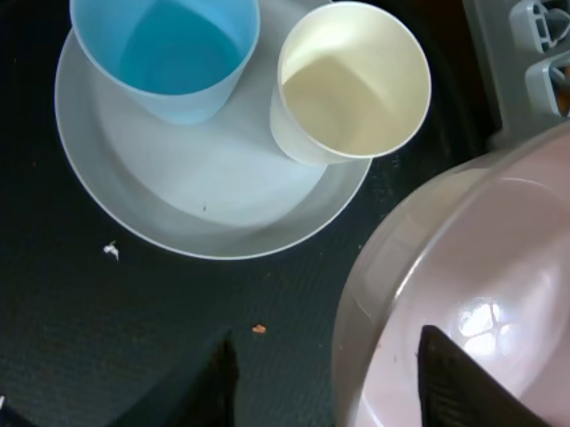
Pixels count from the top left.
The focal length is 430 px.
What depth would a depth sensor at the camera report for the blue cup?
23.2 centimeters

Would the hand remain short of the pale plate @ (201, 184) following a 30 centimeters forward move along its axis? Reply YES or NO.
NO

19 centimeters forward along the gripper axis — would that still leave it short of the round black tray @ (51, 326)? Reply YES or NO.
NO

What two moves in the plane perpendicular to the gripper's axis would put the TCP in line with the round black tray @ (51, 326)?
Left: 15.4 centimeters / down: 9.7 centimeters

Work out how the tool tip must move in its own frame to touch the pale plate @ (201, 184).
Left: 7.8 centimeters / down: 3.6 centimeters / forward: 16.8 centimeters

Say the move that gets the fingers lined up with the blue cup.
Left: 9.0 centimeters / up: 6.1 centimeters

